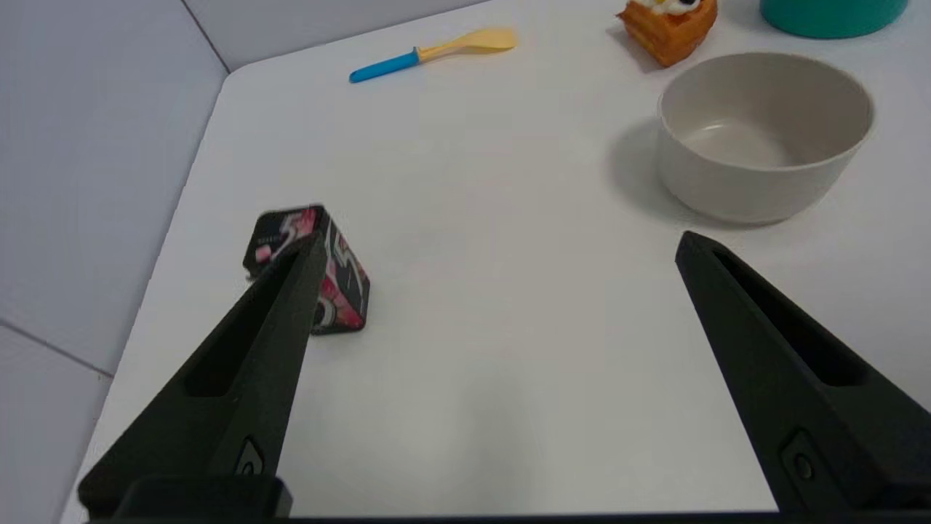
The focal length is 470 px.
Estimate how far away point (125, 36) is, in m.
0.407
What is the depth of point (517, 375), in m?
0.263
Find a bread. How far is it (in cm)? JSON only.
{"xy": [667, 33], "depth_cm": 38.1}
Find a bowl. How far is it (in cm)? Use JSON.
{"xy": [764, 111], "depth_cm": 32.1}
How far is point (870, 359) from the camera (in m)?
0.231
